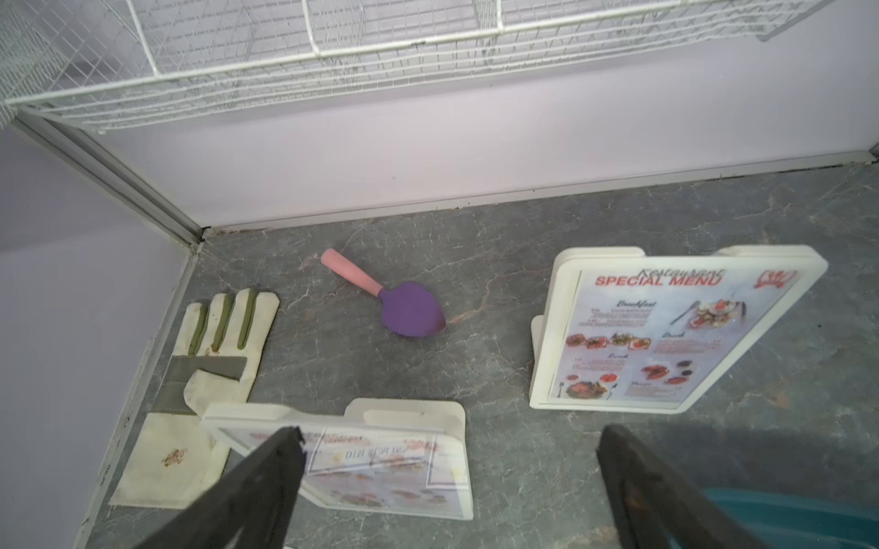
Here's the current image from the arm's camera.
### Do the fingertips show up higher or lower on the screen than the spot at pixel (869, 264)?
Lower.

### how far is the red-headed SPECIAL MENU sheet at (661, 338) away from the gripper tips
Approximately 24.1 cm.

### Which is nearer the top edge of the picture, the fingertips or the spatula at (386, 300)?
The spatula at (386, 300).

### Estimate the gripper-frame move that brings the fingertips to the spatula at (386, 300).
8.2 cm left, 15.1 cm down, 31.9 cm forward.

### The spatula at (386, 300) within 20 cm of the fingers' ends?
No.

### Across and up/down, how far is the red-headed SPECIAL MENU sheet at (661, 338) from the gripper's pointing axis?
18.1 cm right, 7.4 cm down.

